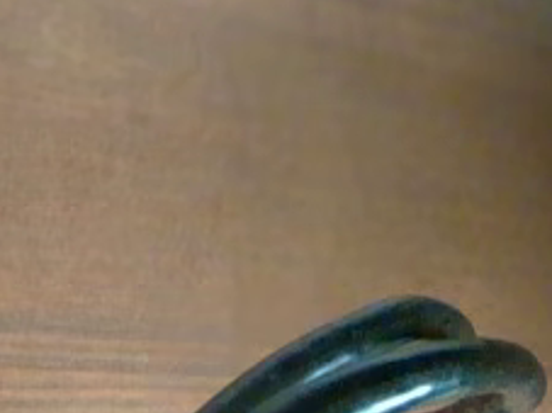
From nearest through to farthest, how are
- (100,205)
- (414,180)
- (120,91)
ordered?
1. (100,205)
2. (120,91)
3. (414,180)

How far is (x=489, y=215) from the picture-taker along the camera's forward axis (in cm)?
70.5

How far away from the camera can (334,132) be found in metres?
0.613

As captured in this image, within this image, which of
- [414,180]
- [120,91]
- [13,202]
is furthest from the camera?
[414,180]

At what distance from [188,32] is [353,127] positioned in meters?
0.155

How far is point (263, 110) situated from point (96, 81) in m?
0.134

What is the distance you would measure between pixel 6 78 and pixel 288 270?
0.221m

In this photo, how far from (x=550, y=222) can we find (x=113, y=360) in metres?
0.476

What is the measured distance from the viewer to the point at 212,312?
1.600 ft

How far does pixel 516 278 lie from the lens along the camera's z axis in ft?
2.303

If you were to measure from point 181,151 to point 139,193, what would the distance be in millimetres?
46

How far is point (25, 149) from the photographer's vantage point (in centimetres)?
43.8

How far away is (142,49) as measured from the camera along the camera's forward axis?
0.518m

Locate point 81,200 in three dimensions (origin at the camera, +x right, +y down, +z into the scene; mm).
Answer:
(-114, -4, 452)

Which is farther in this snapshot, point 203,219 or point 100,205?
point 203,219

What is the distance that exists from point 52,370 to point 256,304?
0.493 feet

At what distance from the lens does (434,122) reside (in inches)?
27.40

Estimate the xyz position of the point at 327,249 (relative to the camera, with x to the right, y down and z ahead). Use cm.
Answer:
(3.3, 3.1, 56.8)

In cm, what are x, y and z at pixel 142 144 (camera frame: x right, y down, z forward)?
(-8.5, -3.9, 49.4)

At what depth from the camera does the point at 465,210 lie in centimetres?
68.7

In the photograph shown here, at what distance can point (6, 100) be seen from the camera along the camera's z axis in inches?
17.34

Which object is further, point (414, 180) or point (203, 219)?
point (414, 180)

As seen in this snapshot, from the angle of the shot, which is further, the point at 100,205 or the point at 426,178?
the point at 426,178
